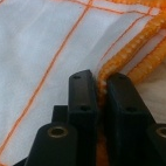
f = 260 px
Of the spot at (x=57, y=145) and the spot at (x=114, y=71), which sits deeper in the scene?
the spot at (x=114, y=71)
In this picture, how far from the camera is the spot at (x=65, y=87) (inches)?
4.1in
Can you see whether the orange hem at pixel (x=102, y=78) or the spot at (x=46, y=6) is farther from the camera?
the spot at (x=46, y=6)
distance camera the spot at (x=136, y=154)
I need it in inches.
2.9in
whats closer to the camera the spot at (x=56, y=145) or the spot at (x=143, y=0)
the spot at (x=56, y=145)
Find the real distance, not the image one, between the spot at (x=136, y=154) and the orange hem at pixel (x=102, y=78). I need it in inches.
1.2in
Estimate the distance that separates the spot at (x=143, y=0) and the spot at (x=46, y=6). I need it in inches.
2.0in
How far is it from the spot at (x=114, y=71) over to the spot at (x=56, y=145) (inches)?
1.6in
